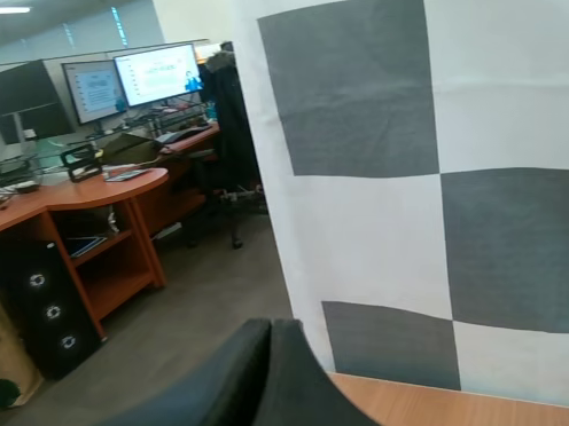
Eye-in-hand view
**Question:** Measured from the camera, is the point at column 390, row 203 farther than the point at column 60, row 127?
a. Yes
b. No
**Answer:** b. No

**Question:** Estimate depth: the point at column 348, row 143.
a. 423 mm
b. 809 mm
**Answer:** a. 423 mm

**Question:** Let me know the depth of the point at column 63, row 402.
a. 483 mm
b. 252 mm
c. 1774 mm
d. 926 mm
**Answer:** c. 1774 mm

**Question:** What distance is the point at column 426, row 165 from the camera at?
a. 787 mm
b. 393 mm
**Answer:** b. 393 mm

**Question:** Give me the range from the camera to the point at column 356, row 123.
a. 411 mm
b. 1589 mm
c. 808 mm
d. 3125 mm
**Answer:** a. 411 mm

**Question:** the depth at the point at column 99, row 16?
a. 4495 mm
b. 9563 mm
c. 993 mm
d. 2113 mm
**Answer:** a. 4495 mm

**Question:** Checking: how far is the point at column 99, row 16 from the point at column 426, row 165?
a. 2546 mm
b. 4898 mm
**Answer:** b. 4898 mm

